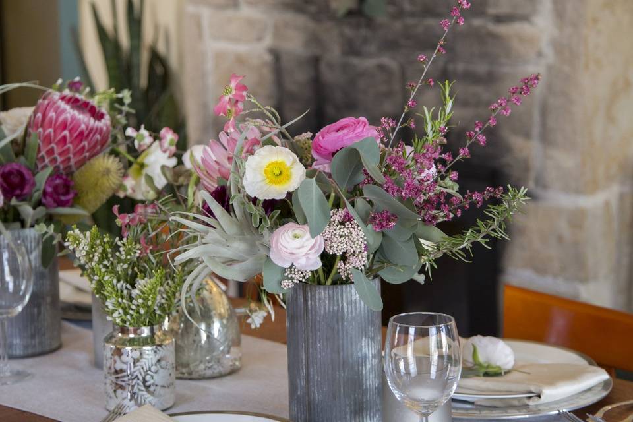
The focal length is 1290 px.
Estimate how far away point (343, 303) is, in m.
1.56
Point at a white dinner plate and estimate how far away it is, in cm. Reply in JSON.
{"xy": [525, 357], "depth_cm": 190.6}
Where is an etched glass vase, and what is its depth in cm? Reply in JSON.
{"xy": [207, 335], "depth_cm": 182.0}
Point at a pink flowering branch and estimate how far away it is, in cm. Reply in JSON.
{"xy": [491, 120], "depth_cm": 153.1}
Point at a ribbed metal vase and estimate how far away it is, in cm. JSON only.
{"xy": [39, 305], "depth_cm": 198.5}
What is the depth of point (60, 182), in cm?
194.1
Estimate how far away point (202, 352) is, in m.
1.84
